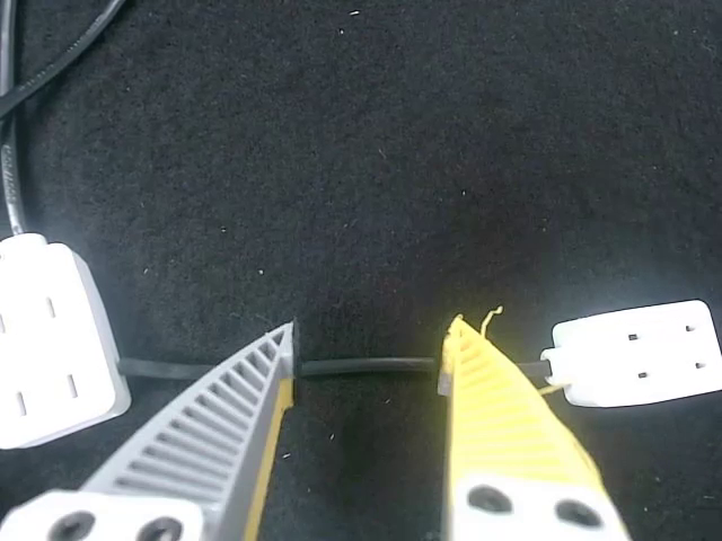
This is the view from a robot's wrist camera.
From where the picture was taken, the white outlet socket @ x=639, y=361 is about 16.3 centimeters away.
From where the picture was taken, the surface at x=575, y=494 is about 7.6 centimeters away.
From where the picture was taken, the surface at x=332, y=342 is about 17.1 centimeters away.
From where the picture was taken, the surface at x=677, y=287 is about 19.7 centimeters away.
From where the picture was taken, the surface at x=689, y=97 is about 23.0 centimeters away.
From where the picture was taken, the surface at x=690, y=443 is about 17.9 centimeters away.
